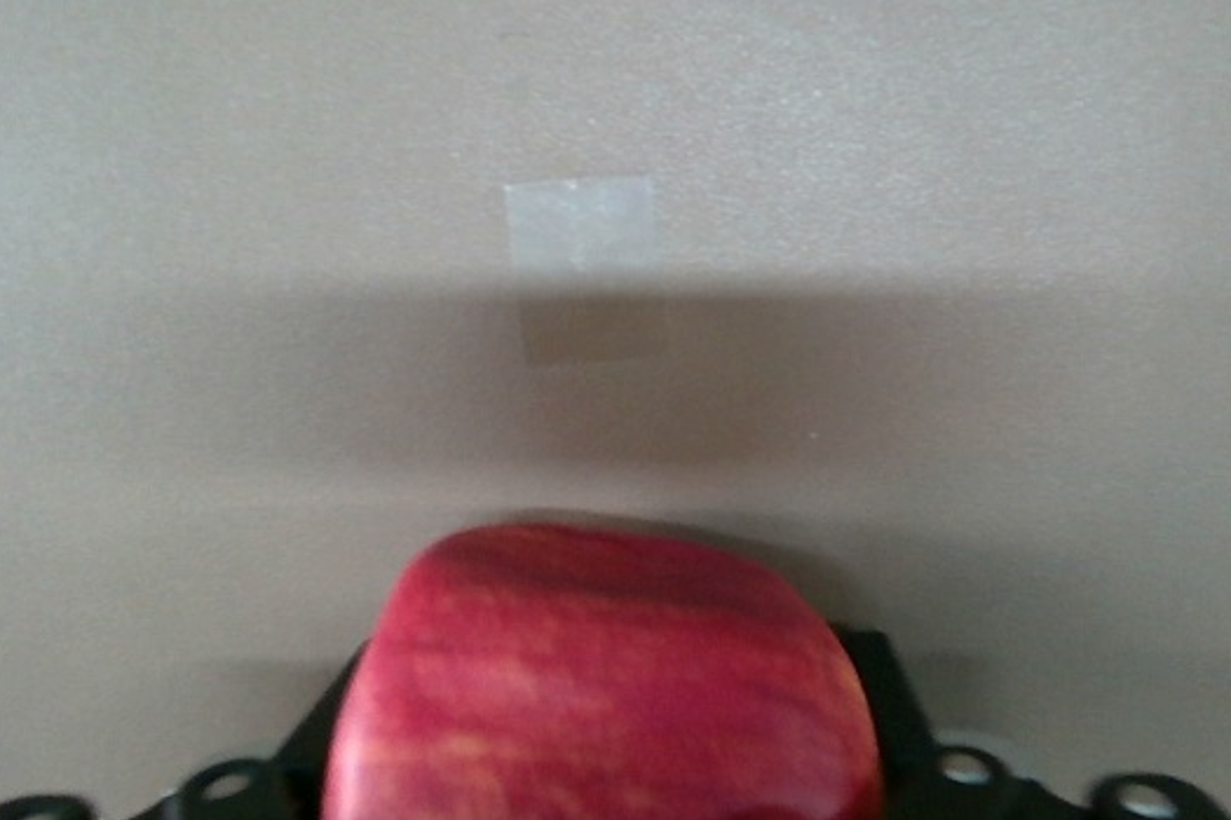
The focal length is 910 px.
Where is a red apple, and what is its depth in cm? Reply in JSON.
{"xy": [577, 701], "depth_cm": 9.8}
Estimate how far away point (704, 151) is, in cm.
14.3
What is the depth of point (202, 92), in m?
0.144
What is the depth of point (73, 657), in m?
0.152
